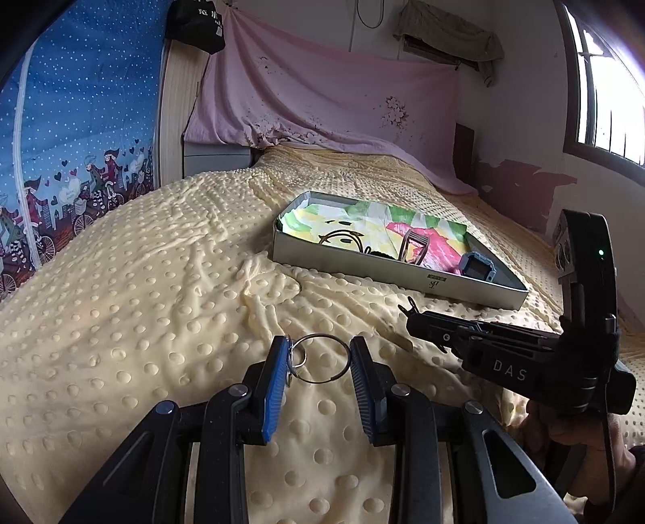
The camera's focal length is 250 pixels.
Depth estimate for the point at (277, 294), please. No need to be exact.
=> About 22 centimetres
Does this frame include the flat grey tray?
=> Yep
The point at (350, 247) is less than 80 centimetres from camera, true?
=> Yep
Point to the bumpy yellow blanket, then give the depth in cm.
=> (141, 315), 17 centimetres
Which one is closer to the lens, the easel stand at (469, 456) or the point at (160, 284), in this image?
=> I can't tell, because I don't see any easel stand.
